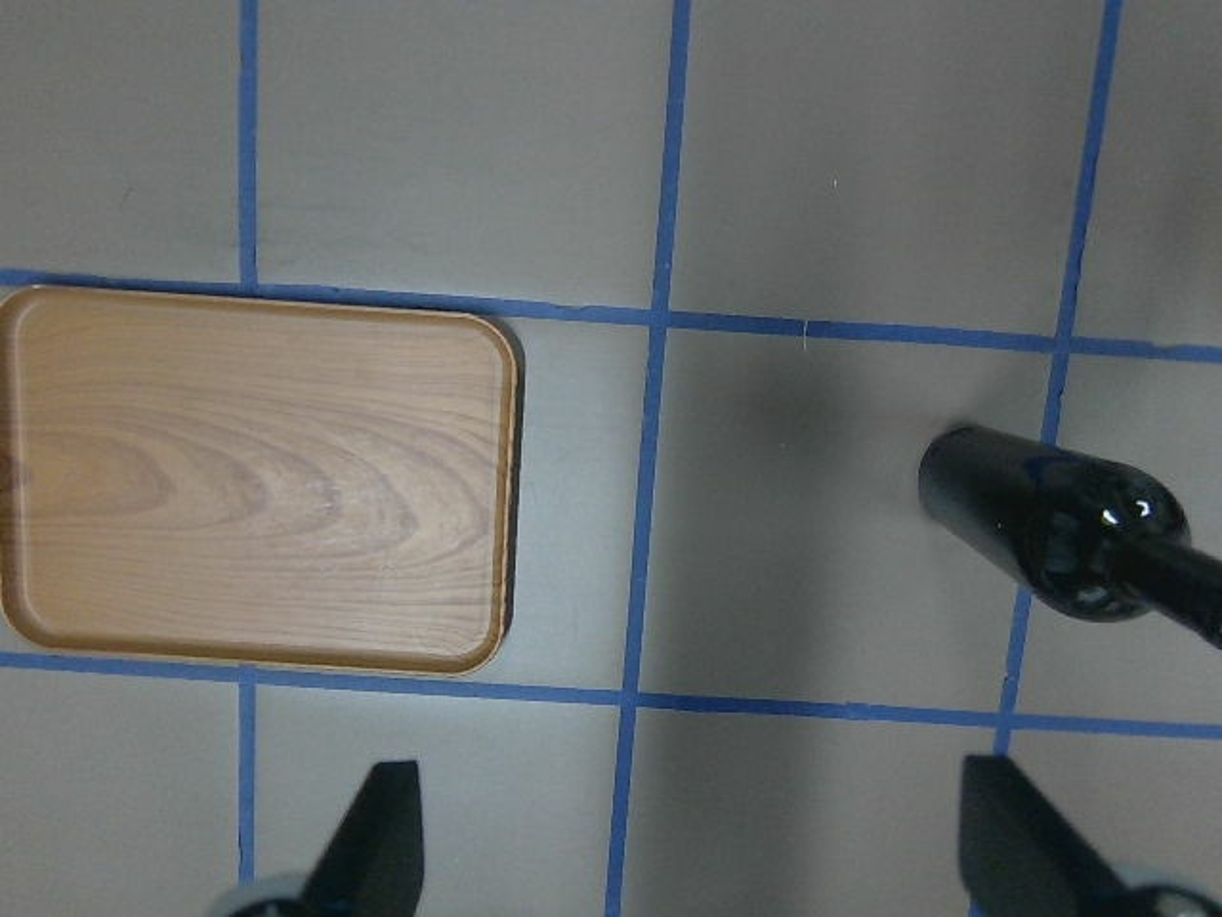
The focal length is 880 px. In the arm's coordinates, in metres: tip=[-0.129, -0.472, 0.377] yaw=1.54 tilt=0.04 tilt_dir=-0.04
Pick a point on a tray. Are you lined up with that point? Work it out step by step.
Tray: at (243, 478)
Where the gripper would land: (637, 461)
Error right in the picture: about -0.239 m
Error up in the picture: about -0.008 m
Picture right, in the arm's axes = (cos(yaw), sin(yaw)) = (cos(1.54), sin(1.54)) = (0.031, 1.000)
Picture up, in the arm's axes = (-sin(yaw), cos(yaw)) = (-1.000, 0.031)
Move = error right * picture right + error up * picture up = -0.239 * (0.031, 1.000) + (-0.008) * (-1.000, 0.031) = (0.001, -0.239) m
Goal = tip + move = (-0.129, -0.472) + (0.001, -0.239) = (-0.128, -0.711) m
Length of the move = sqrt(0.001^2 + (-0.239)^2) = 0.239 m
Lined up (within 0.02 m)? 0.239 >= 0.02, so no
